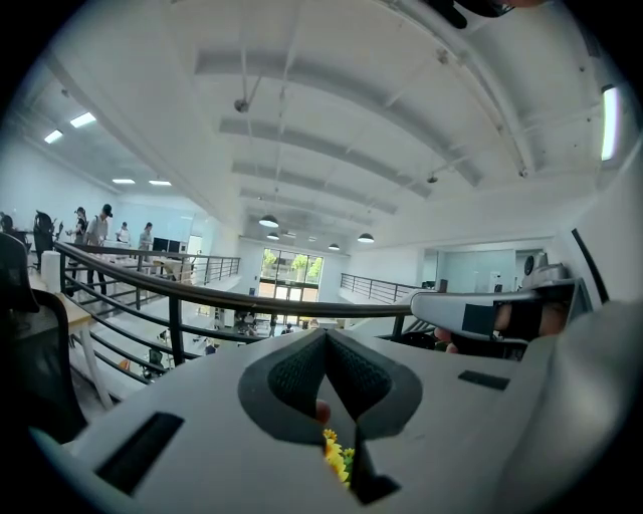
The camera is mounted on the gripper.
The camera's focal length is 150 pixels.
[request] Give me the depth of the spot at pixel [371, 160]. [m]
[reply] 3.02 m
[request] Give me the depth of the spot at pixel [299, 122]. [m]
[reply] 2.23 m
[request] Give me the depth of the spot at pixel [273, 150]. [m]
[reply] 2.93 m
